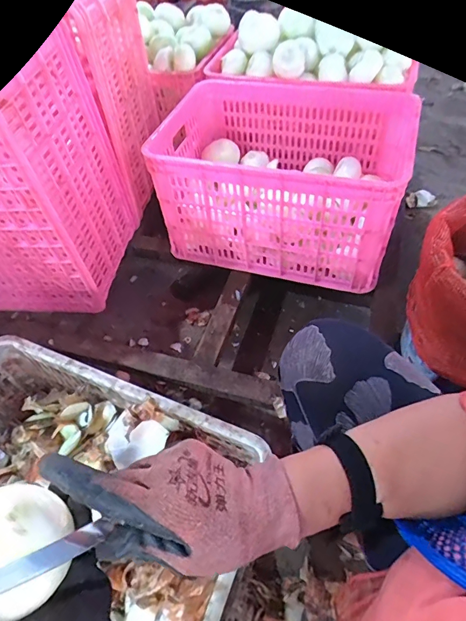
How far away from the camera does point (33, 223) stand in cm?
71.1

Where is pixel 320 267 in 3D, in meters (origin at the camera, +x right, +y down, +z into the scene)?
(0.202, -0.098, 0.921)

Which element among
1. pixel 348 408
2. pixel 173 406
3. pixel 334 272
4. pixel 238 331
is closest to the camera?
pixel 348 408

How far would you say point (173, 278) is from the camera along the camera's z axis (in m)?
1.173

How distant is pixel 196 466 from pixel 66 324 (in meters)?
0.734

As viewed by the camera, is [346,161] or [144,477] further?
[346,161]

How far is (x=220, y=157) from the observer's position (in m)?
1.047

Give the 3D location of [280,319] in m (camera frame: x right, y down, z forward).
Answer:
(0.123, 0.024, 1.038)

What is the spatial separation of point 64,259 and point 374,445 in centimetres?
66.9

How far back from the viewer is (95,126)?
0.811 meters

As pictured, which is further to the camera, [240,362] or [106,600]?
[240,362]

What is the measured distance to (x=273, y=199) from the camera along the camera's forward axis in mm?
796

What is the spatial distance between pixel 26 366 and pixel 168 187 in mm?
452

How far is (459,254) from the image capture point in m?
0.828

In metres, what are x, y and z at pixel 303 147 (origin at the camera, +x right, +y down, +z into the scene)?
(0.187, -0.436, 1.069)

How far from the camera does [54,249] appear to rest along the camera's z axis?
0.761 meters

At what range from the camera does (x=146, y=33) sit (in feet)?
3.603

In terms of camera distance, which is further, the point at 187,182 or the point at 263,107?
the point at 263,107

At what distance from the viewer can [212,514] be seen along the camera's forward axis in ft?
0.880

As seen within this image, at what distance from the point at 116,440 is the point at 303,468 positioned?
1.064 ft

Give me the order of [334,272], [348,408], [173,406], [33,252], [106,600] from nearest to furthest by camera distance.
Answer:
1. [106,600]
2. [348,408]
3. [173,406]
4. [33,252]
5. [334,272]

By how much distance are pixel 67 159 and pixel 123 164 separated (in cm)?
21.6

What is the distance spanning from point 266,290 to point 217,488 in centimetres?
77.4
